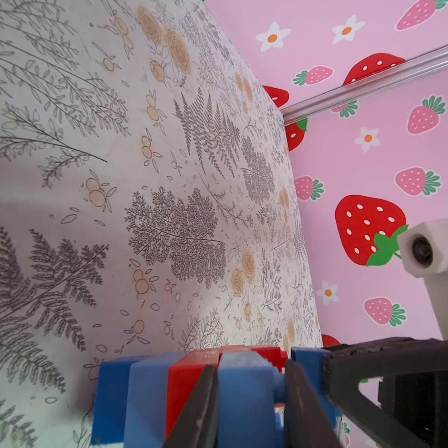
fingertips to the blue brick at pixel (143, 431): 5.8 cm
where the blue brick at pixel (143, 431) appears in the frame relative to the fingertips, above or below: below
